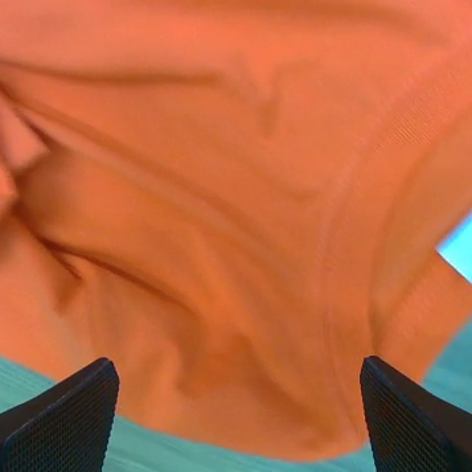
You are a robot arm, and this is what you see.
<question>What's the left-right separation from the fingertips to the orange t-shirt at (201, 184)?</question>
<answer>About 1.6 centimeters to the left, I think.</answer>
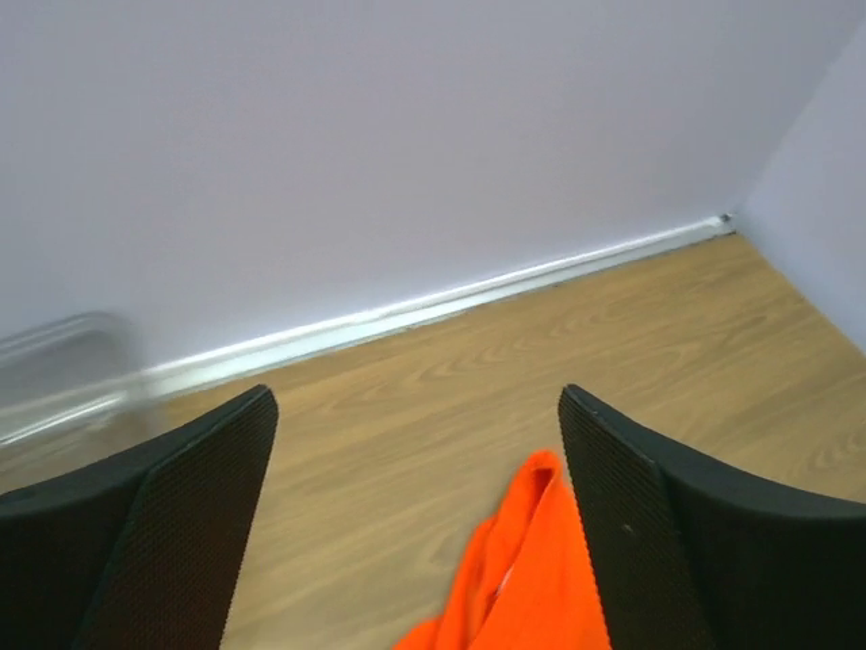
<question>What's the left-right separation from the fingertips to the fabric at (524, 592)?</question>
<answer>About 7.5 centimeters to the right, I think.</answer>
